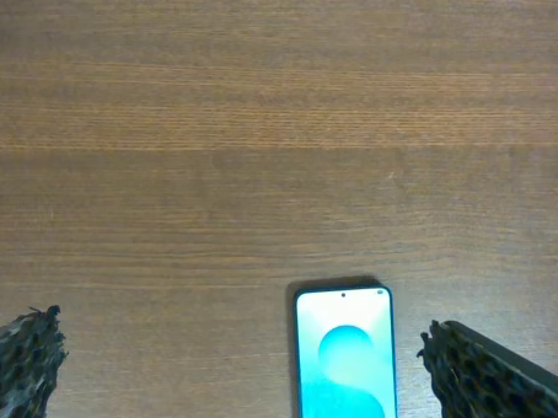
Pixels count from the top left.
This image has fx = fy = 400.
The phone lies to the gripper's right.
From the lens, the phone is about 29.9 cm away.
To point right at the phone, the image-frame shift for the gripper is down.
